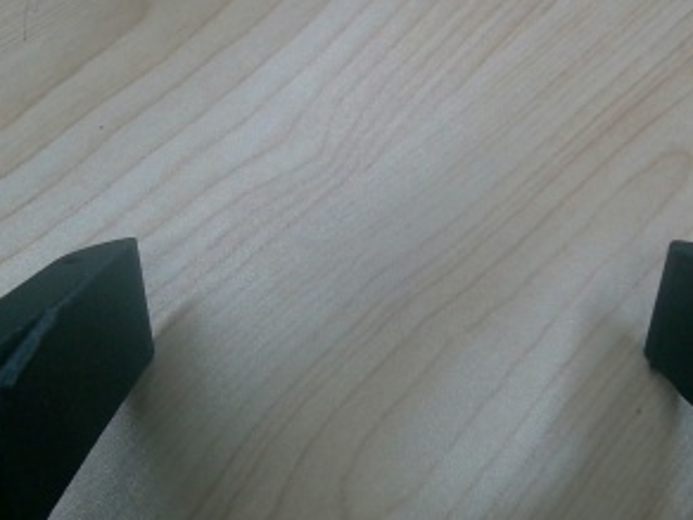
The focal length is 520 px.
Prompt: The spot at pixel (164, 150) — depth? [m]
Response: 0.143 metres

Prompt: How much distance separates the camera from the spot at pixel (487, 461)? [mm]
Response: 117 millimetres

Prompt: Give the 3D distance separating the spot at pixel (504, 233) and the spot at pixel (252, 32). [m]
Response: 0.096 metres

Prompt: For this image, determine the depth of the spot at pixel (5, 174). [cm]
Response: 14.1 centimetres

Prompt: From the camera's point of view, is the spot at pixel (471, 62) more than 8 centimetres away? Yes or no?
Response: yes

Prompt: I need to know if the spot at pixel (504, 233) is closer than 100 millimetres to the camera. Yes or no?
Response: no

